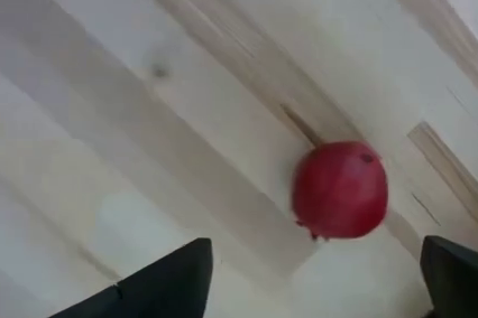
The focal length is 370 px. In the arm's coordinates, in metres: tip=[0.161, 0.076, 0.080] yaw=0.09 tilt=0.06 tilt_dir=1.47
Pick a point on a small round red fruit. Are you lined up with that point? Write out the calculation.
Small round red fruit: at (340, 188)
Spot straight below the gripper: (312, 195)
Error right in the picture ≈ 0.012 m
Error up in the picture ≈ 0.004 m
Picture right, in the arm's axes = (cos(yaw), sin(yaw)) = (cos(0.09), sin(0.09)) = (0.996, 0.090)
Picture up, in the arm's axes = (-sin(yaw), cos(yaw)) = (-0.090, 0.996)
Move = error right * picture right + error up * picture up = 0.012 * (0.996, 0.090) + 0.004 * (-0.090, 0.996) = (0.012, 0.005) m
New position = tip + move = (0.161, 0.076) + (0.012, 0.005) = (0.173, 0.081) m
Distance to move = sqrt(0.012^2 + 0.005^2) = 0.013 m
Lined up (within 0.02 m)? 0.013 < 0.02, so yes
